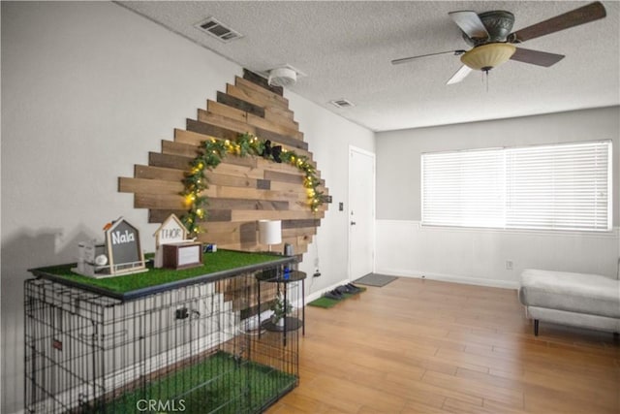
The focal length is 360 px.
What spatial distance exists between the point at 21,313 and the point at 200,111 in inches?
73.1

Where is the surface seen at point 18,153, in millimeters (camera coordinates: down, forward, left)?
(-291, 1940, 1590)

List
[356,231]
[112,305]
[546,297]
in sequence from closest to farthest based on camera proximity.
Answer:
[112,305]
[546,297]
[356,231]

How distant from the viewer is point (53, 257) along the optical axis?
2.09 metres

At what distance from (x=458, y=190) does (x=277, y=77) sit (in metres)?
3.67

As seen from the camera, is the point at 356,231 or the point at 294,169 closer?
the point at 294,169

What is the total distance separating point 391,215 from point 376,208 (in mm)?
305

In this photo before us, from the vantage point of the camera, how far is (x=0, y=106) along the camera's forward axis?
6.11ft

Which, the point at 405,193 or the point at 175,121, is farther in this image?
the point at 405,193

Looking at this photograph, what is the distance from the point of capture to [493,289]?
5.16 meters

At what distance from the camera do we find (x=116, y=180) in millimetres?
2396

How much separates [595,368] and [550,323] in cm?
91

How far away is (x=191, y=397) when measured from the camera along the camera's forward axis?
224 cm

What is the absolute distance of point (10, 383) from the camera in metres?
1.95

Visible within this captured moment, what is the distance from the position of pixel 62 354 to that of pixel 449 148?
5.48 m

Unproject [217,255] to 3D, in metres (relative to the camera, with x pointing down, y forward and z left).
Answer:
(0.34, 2.49, 0.65)

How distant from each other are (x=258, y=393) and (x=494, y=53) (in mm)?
2690

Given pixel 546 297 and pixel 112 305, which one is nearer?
pixel 112 305

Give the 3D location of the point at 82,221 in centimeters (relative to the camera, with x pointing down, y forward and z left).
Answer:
(9, 222, 142)

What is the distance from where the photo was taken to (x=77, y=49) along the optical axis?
2.19 m

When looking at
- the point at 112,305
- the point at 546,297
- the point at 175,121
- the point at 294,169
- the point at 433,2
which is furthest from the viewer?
the point at 294,169

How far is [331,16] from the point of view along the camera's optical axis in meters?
2.49

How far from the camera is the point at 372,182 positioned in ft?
20.5
